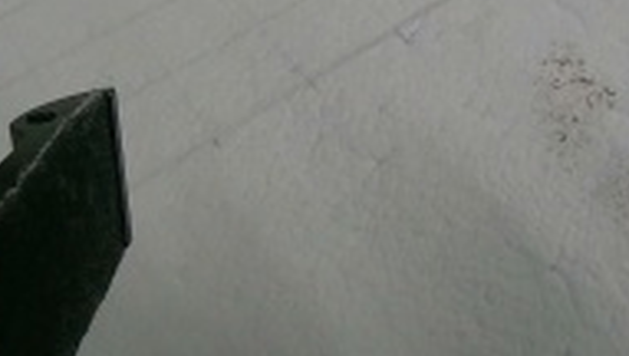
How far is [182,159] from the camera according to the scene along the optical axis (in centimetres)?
14.5

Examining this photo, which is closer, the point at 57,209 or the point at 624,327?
the point at 57,209

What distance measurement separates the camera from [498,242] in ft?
0.44

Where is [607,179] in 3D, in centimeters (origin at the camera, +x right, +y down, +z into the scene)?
(5.7, 0.0, 13.8)

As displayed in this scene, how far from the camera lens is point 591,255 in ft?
0.43

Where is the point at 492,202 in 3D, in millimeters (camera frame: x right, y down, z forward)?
(34, 4, 137)

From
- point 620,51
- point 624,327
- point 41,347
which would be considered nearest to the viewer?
point 41,347

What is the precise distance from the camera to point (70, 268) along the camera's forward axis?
85mm

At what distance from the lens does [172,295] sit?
13.2 centimetres

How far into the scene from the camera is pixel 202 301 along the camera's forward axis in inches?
5.15

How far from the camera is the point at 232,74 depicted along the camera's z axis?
0.508ft

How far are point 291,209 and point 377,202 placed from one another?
0.054 feet

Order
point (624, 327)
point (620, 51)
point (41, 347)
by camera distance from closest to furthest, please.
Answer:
point (41, 347)
point (624, 327)
point (620, 51)

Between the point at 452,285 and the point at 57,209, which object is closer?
the point at 57,209

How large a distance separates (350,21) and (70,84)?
6.3 cm

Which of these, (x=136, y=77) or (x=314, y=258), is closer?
(x=314, y=258)

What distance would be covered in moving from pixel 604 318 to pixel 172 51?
0.336 ft

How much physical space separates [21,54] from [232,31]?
0.05 meters

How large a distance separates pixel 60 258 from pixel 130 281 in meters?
0.05

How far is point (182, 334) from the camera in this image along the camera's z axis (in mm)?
128

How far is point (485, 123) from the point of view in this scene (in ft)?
0.48

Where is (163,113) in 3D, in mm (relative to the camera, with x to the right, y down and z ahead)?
(-32, -14, 151)

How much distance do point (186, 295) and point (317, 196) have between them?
0.03 meters
